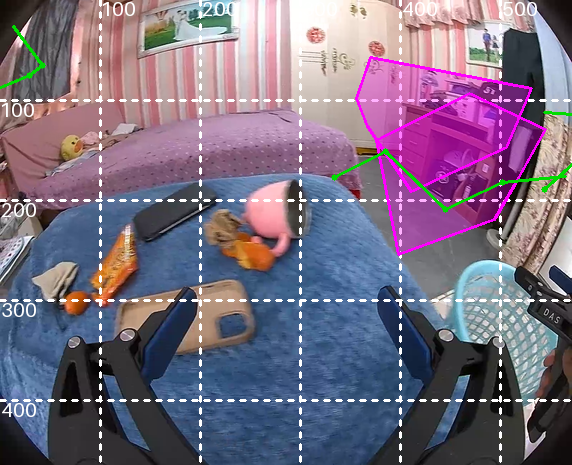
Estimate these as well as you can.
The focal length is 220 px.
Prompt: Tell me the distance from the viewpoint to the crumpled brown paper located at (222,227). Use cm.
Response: Measured from the camera, the crumpled brown paper located at (222,227) is 25.8 cm away.

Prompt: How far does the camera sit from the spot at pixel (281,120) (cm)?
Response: The estimated depth of the spot at pixel (281,120) from the camera is 143.6 cm.

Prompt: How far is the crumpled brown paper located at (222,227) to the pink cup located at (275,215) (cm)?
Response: The actual distance between the crumpled brown paper located at (222,227) and the pink cup located at (275,215) is close to 6.6 cm.

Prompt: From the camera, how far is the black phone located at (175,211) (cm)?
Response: The camera's distance to the black phone located at (175,211) comes out to 34.2 cm.

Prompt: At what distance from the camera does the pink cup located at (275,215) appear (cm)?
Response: The scene depth at the pink cup located at (275,215) is 26.7 cm.

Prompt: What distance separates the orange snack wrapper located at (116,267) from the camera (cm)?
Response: As far as I can tell, the orange snack wrapper located at (116,267) is 22.7 cm from the camera.

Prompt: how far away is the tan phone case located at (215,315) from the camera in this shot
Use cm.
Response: As far as I can tell, the tan phone case located at (215,315) is 20.4 cm from the camera.

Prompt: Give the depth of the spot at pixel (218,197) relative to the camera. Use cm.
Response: The estimated depth of the spot at pixel (218,197) from the camera is 39.2 cm.

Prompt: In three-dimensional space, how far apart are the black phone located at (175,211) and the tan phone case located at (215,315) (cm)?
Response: The distance of the black phone located at (175,211) from the tan phone case located at (215,315) is about 21.4 cm.

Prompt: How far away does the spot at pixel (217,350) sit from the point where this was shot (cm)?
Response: The camera is separated from the spot at pixel (217,350) by 17.2 cm.

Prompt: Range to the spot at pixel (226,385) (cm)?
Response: The scene depth at the spot at pixel (226,385) is 14.5 cm.

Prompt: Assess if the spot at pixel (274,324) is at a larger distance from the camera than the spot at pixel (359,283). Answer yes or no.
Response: No

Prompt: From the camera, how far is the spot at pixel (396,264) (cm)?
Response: The estimated depth of the spot at pixel (396,264) from the camera is 26.0 cm.

